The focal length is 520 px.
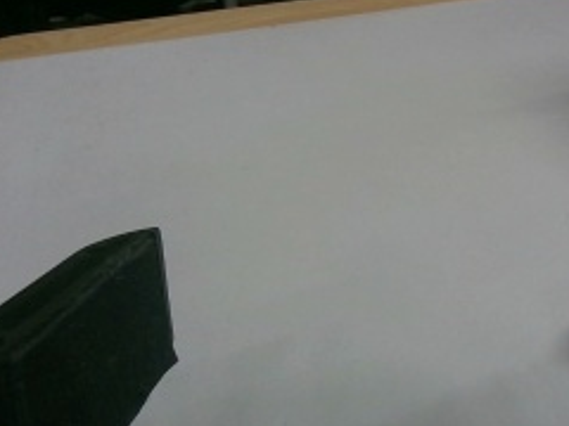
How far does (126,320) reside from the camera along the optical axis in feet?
0.263

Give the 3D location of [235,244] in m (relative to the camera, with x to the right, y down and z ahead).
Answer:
(-0.019, 0.013, 0.213)

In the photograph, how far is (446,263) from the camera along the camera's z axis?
0.193 meters

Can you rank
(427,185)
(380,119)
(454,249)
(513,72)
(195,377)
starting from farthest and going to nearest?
(513,72) > (380,119) > (427,185) > (454,249) > (195,377)

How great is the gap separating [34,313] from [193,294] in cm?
12.9

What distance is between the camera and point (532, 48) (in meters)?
0.328

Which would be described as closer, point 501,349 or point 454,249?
point 501,349

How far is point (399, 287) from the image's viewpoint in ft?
0.615

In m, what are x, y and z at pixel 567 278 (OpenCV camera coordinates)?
(0.108, 0.025, 0.181)

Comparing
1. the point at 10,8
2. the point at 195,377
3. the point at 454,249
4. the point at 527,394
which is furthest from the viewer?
the point at 10,8

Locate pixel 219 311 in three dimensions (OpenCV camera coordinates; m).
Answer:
(-0.022, 0.035, 0.188)

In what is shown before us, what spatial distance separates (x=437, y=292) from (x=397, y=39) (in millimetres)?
224

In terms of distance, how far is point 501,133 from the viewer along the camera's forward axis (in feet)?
0.838

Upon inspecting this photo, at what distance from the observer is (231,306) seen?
190mm

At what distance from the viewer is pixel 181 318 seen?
18.8 centimetres

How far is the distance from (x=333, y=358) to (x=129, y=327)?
10.1 cm

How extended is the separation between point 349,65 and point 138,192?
0.156m

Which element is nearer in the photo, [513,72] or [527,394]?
[527,394]

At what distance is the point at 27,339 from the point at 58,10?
2023 mm

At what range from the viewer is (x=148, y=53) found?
35.2 centimetres

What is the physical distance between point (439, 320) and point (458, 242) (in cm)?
4.1

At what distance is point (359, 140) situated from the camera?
0.261 meters

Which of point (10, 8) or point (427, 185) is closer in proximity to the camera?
point (427, 185)
